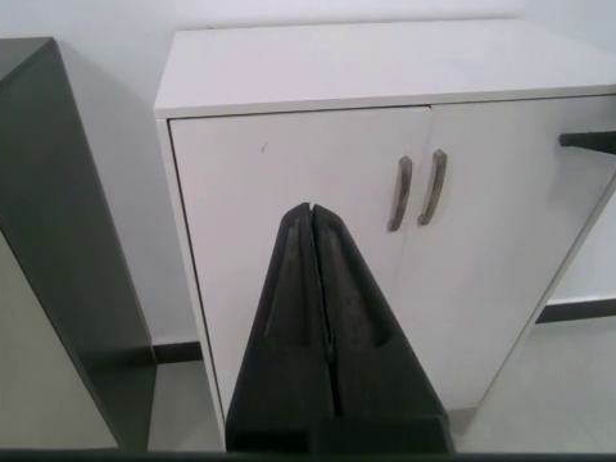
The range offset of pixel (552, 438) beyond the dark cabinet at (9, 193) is 50.9cm.
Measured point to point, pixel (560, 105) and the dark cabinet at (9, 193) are 52.2cm apart.
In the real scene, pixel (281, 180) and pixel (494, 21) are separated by 42.1cm, point to point.
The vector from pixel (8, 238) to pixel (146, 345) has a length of 53.7cm.
